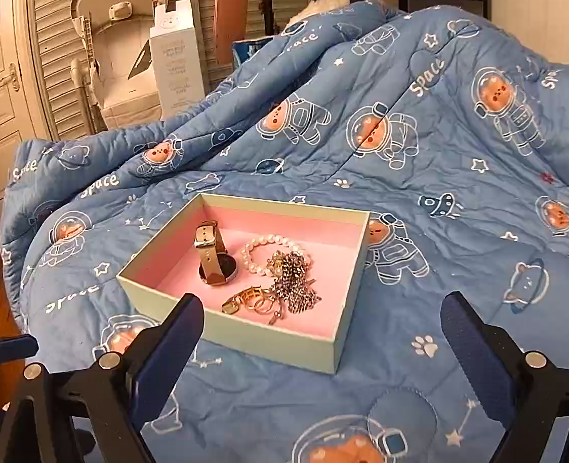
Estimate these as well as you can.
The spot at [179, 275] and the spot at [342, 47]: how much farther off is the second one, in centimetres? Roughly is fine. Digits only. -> 13
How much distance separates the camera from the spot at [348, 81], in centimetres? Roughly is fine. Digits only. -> 39
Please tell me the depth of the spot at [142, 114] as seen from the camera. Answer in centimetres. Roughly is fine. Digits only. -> 117
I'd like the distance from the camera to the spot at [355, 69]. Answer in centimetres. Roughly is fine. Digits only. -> 39
